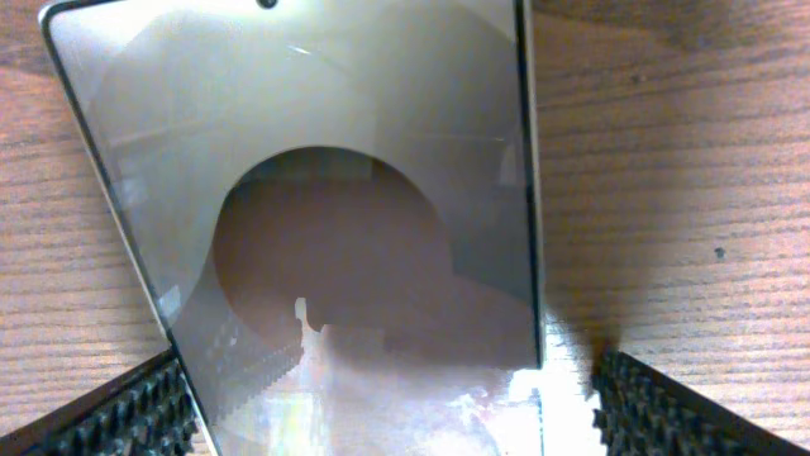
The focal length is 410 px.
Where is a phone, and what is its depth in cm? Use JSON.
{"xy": [308, 127], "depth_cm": 7.8}
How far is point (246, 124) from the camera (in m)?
0.078
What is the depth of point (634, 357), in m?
0.094
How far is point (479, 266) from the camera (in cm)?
8.7
